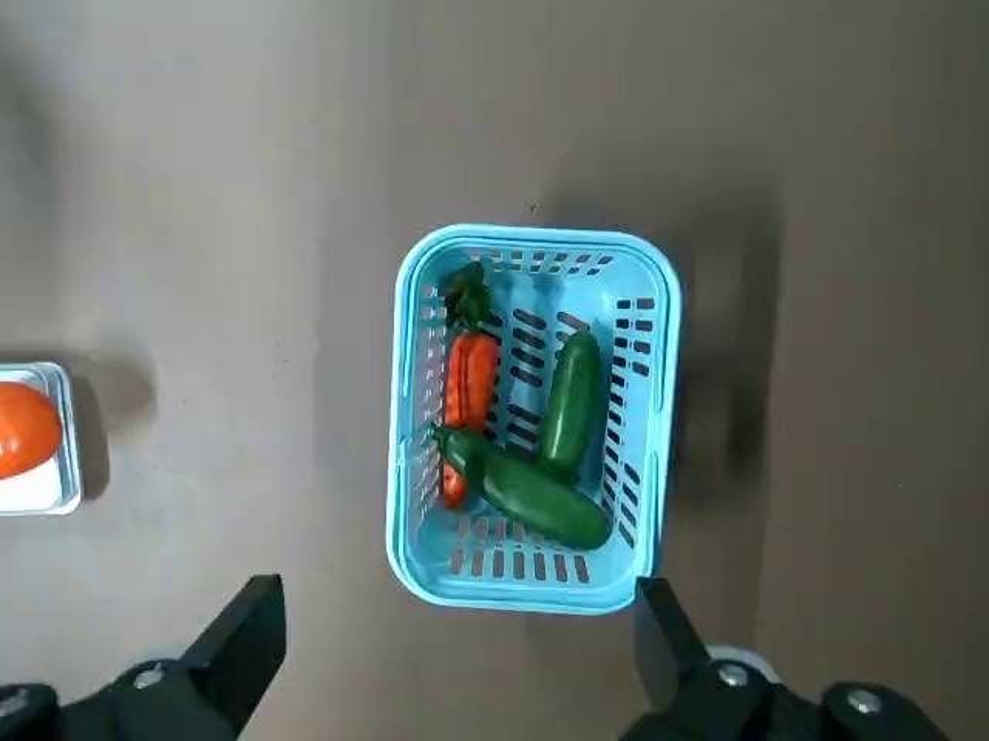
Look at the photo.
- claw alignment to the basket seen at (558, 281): Right 6.5 centimeters, up 9.2 centimeters.
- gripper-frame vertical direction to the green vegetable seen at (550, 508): Down.
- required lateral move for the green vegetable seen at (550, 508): Right.
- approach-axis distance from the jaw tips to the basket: 42.0 centimeters.
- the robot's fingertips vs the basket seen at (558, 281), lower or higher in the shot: Lower.
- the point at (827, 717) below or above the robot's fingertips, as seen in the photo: Below.
